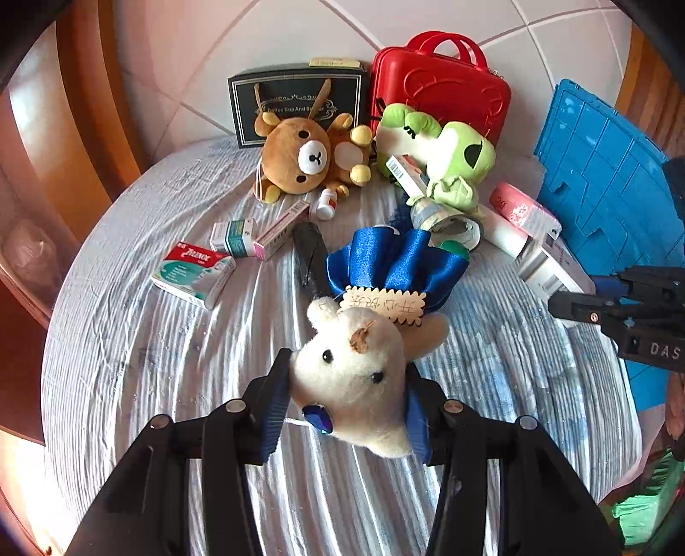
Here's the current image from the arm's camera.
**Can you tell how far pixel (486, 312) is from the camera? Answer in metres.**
About 0.301 metres.

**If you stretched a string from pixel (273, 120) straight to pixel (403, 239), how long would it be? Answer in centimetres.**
About 33.7 centimetres.

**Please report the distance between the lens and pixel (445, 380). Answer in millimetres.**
About 253 millimetres.

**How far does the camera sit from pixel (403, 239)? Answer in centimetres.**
About 11.7 centimetres.

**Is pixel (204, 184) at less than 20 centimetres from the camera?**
No.

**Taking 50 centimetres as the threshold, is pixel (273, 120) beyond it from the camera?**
No.

